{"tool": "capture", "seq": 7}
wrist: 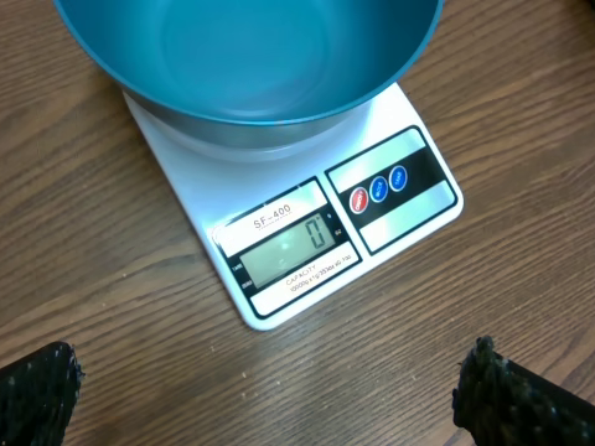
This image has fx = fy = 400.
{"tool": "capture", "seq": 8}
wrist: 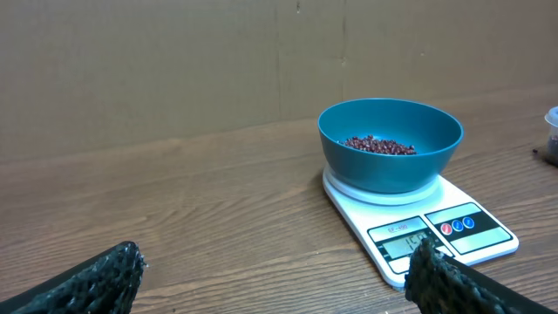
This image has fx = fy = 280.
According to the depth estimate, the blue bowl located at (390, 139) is 0.419 m from the camera.
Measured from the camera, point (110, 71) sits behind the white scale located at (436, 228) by 0.208 m.
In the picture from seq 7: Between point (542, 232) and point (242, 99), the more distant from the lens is point (542, 232).
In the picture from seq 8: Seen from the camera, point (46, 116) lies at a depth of 0.518 m.
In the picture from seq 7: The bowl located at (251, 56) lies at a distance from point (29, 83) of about 0.142 m.
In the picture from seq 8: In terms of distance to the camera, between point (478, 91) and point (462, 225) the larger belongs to point (478, 91).
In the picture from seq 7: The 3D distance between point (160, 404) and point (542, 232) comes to 0.259 m.
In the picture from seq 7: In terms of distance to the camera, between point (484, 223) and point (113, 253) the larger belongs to point (484, 223).
